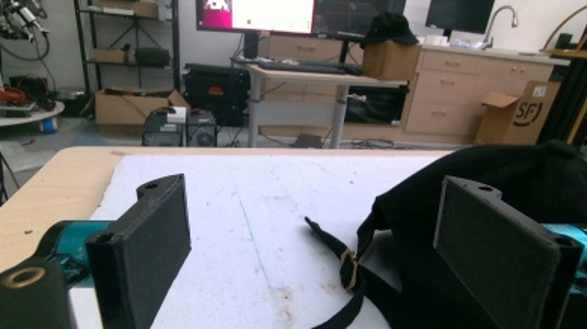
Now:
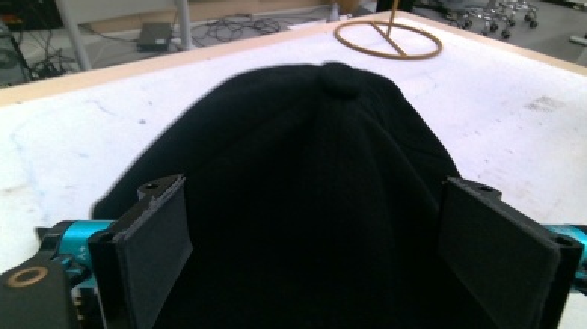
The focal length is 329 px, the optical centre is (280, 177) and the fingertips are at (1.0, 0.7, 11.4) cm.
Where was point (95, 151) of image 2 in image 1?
[323, 191]
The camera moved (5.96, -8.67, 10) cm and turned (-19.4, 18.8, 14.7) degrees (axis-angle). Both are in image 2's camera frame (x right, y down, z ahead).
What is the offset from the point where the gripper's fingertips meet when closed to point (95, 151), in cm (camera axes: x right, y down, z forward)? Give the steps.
Match in image 1: (323, 191)
Lens distortion: small
Corrected for the turn = (323, 191) rotated by (19.4, -18.8, -14.7) degrees = (201, 79)
Parallax in x = 201 - 95 = 106 px
Pixels from centre = 201 - 280 = -79 px
Depth = (focal length * move right - pixels from centre * move ahead) / parallax = (329 * 5.96 - (-79) * 10) / 106 = (1960.84 - (-790)) / 106 = 2750.84 / 106 = 26.0 cm
Right of the camera = (x - centre x) * depth / focal length = (95 - 280) * 26.0 / 329 = -14.6 cm
Down from the camera = (y - centre y) * depth / focal length = (151 - 177) * 26.0 / 329 = -2.1 cm
From the fingertips = (right, down, depth) - fingertips = (-14.6, -2.1, 26.0) - (1.0, 0.7, 11.4) = (-15.6, -2.8, 14.6) cm
Between the fingers? no
